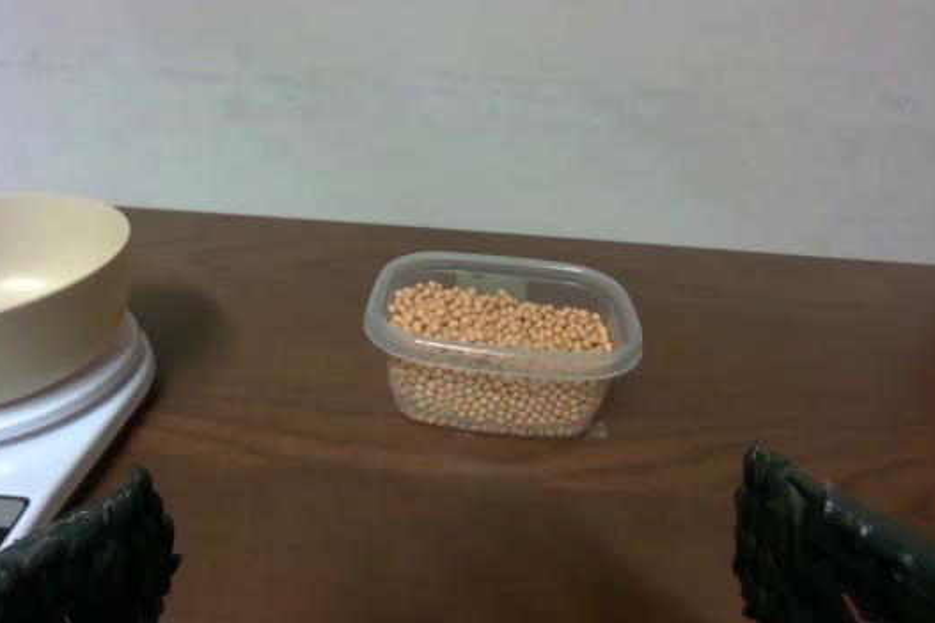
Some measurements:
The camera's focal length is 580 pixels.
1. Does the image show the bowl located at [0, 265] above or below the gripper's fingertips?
above
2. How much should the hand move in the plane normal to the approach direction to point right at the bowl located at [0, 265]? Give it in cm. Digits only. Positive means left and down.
[28.6, 5.2]
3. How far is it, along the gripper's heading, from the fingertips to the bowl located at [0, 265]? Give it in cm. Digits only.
27.6
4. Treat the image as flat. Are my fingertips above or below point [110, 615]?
above
